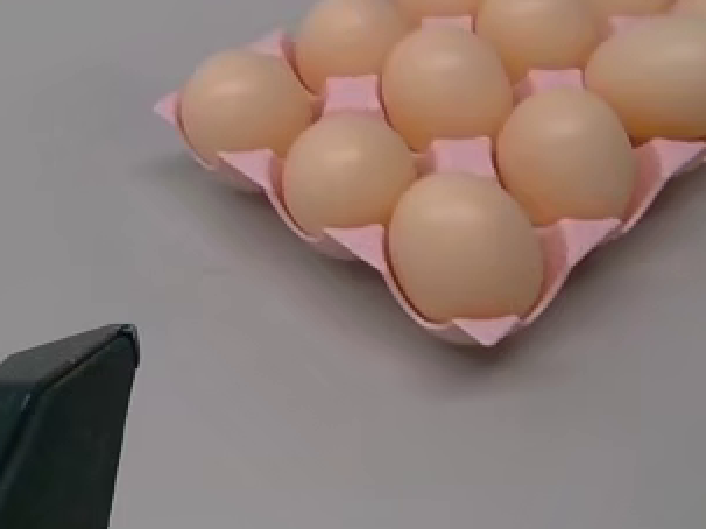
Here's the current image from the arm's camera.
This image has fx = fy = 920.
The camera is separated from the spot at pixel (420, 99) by 27.1 cm.
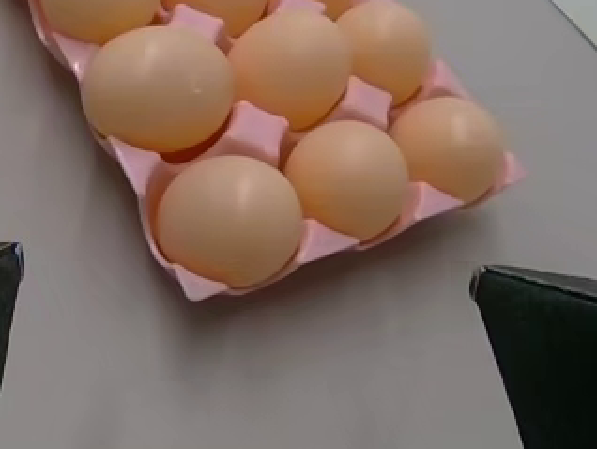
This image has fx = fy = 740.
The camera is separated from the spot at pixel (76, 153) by 25.4 cm.
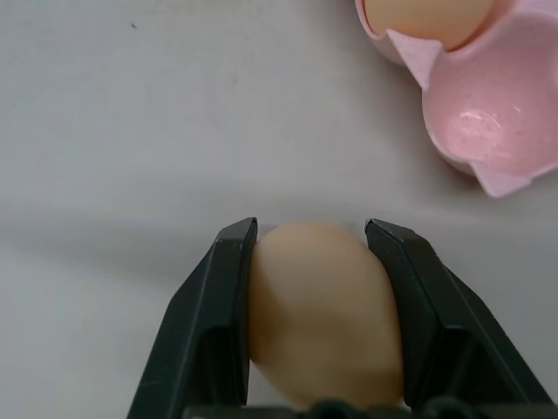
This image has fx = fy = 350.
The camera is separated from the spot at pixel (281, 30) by 13.0 cm.
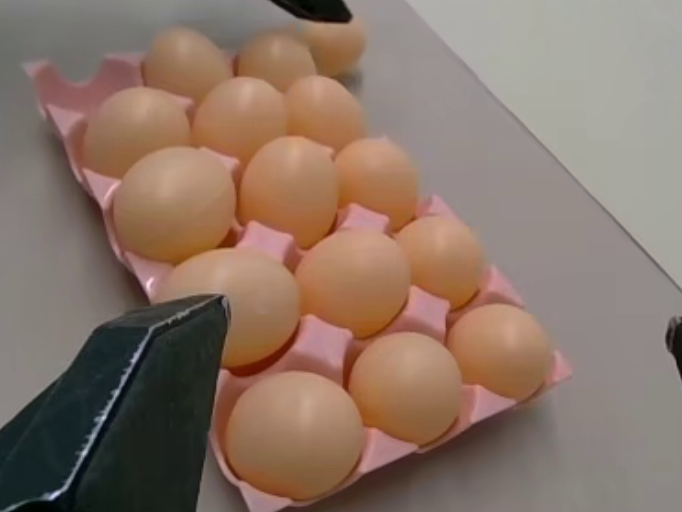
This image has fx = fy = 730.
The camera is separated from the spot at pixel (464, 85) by 48.8 cm.
